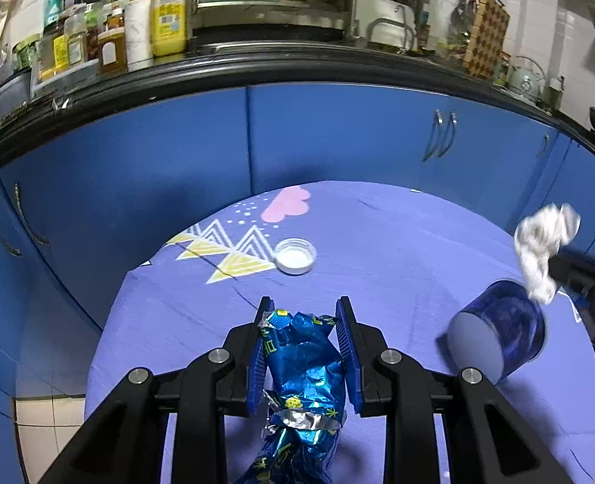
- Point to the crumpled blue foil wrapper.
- (302, 368)
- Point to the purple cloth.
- (393, 242)
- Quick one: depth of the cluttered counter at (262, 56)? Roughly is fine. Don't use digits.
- Twenty-seven centimetres
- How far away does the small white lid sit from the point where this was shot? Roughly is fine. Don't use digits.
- Twenty-six centimetres
